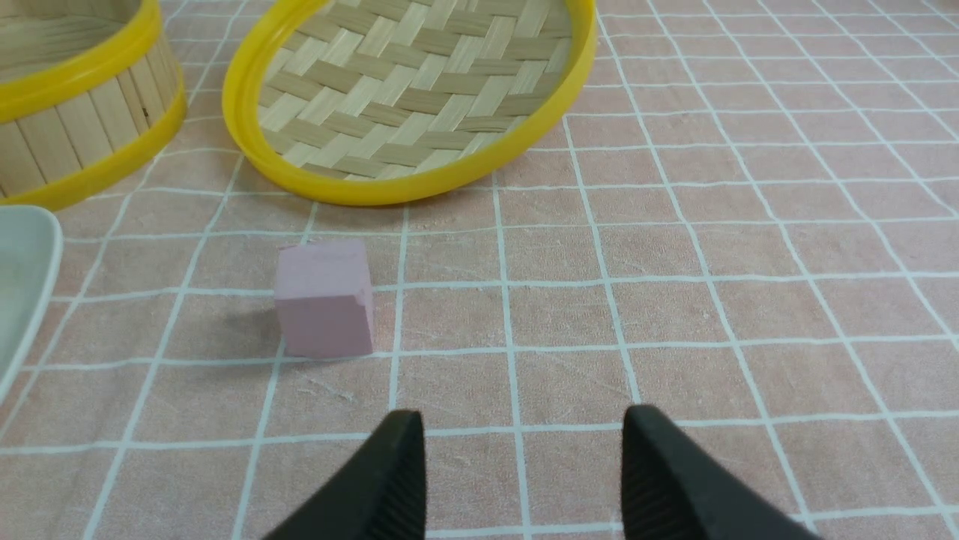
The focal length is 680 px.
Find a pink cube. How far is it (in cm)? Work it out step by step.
Position in the image: (324, 289)
Opposite edges: (318, 242), (329, 357)
Size in the image = sqrt((329 - 318)^2 + (357 - 242)^2) = 116 px
True size ≈ 4.8 cm
Depth = focal length * true size / size in the image = 680 * 4.8 / 116 = 28.1 cm
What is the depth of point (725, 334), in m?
0.29
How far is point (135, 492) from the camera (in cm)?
23.8
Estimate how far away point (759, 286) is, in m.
0.32
